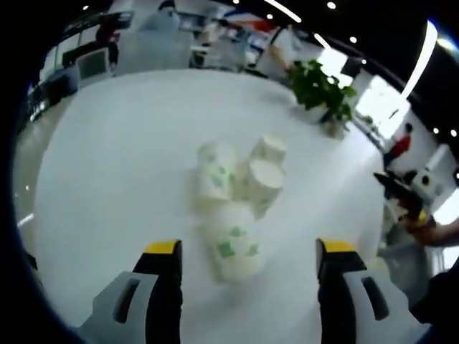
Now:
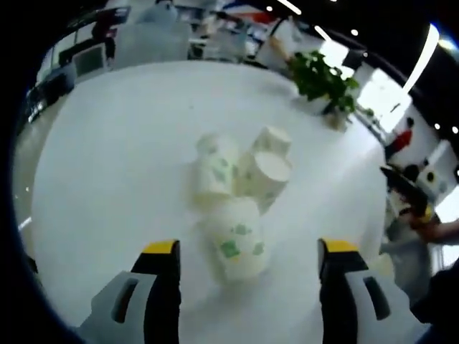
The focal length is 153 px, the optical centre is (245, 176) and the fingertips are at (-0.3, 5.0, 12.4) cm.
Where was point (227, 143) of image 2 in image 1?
[226, 151]
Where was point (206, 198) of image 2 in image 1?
[205, 202]
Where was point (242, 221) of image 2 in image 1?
[237, 224]
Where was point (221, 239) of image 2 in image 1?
[218, 240]
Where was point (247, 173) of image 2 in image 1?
[244, 179]
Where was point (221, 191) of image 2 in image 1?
[219, 197]
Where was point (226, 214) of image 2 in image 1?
[223, 218]
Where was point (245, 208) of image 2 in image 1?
[241, 213]
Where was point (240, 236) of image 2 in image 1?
[235, 238]
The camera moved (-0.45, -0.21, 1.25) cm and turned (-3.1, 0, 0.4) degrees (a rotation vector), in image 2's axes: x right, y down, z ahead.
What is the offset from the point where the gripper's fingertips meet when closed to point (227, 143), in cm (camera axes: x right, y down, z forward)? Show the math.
Same point in image 1: (226, 151)
Lens distortion: small
With the camera's turn undone = (226, 151) rotated by (3.1, 0, -0.4) degrees = (226, 143)
Shift in x = 226 - 227 = -1 px, too small to triangulate
Depth ≈ 20.4 cm
Right of the camera = (x - centre x) * depth / focal length = (227 - 245) * 20.4 / 153 = -2.4 cm
Down from the camera = (y - centre y) * depth / focal length = (143 - 176) * 20.4 / 153 = -4.4 cm
From the fingertips = (right, down, depth) - fingertips = (-2.4, -4.4, 20.4) - (-0.3, 5.0, 12.4) = (-2.1, -9.4, 8.0) cm
If I closed now, would that point be between the fingertips? no
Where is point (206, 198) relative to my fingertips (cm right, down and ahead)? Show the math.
Same point in image 1: (205, 202)
Lens distortion: small
With the camera's turn undone = (205, 202) rotated by (3.1, 0, -0.4) degrees = (205, 194)
Shift in y = 194 - 198 = -4 px, too small to triangulate
Depth ≈ 18.5 cm
Right of the camera ≈ -4.9 cm
Down from the camera ≈ 2.8 cm
From the fingertips = (right, down, depth) - fingertips = (-4.9, 2.8, 18.5) - (-0.3, 5.0, 12.4) = (-4.6, -2.2, 6.1) cm
If I closed now, would that point be between the fingertips? no
